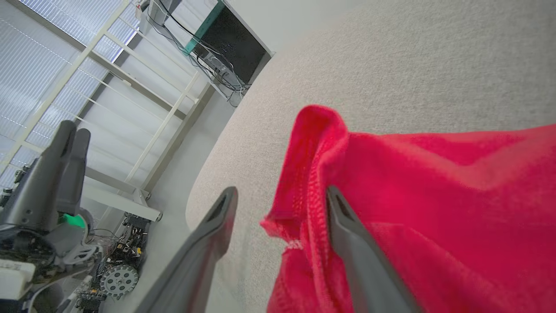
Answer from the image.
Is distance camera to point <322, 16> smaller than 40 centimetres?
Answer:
no
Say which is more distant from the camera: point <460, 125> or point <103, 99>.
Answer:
Probably point <103, 99>.
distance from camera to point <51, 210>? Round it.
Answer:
Somewhere near 14 centimetres.
